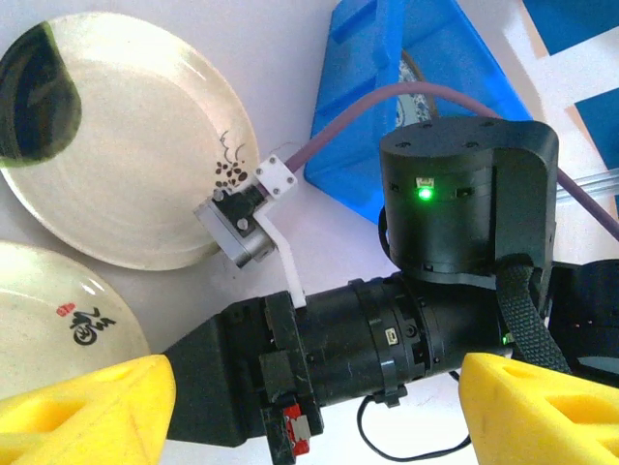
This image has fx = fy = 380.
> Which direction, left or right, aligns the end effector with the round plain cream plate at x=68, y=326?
That's left.
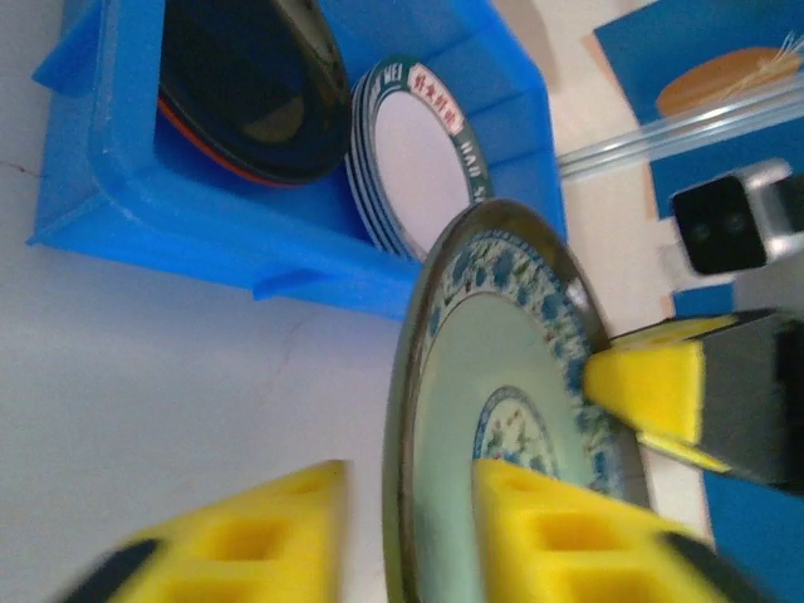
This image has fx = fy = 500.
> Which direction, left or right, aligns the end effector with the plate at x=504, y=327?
That's right.
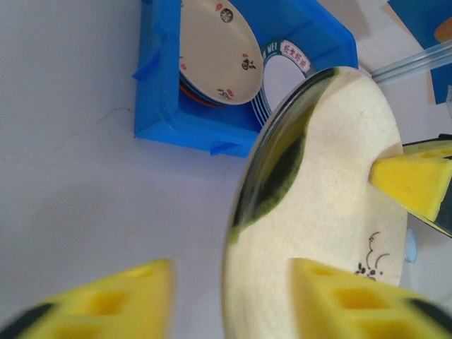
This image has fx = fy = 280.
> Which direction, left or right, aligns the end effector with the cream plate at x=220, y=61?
That's left.
